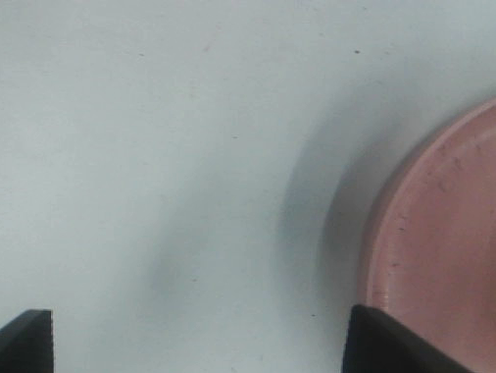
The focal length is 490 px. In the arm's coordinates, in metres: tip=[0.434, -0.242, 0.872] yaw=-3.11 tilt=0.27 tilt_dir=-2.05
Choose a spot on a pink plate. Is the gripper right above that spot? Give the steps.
Pink plate: pixel (445, 266)
Where the gripper would land: (162, 249)
Gap right in the image ≈ 0.142 m
Gap up in the image ≈ -0.009 m
Image right, in the arm's axes = (cos(yaw), sin(yaw)) = (cos(-3.11), sin(-3.11)) = (-1.000, -0.032)
Image up, in the arm's axes = (-sin(yaw), cos(yaw)) = (0.032, -1.000)
Move = gap right · image right + gap up · image up = 0.142 · (-1.000, -0.032) + (-0.009) · (0.032, -1.000) = (-0.142, 0.004) m
Target = tip + move = (0.434, -0.242) + (-0.142, 0.004) = (0.292, -0.238) m
Length of the move = √((-0.142)² + 0.004²) = 0.142 m
Lined up (within 0.02 m)? 0.142 ≥ 0.02, so no
